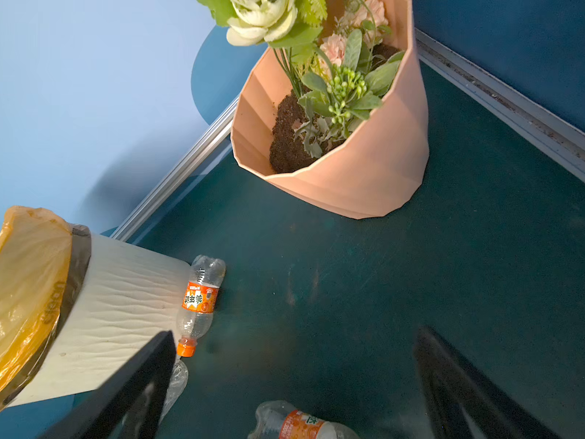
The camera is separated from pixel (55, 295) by 32cm.
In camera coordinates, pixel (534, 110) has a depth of 26cm.
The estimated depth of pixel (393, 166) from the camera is 23cm.
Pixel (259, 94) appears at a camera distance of 31cm.
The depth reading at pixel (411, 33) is 16cm.
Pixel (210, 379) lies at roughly 43cm from the camera.
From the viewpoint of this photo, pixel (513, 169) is 26cm away.
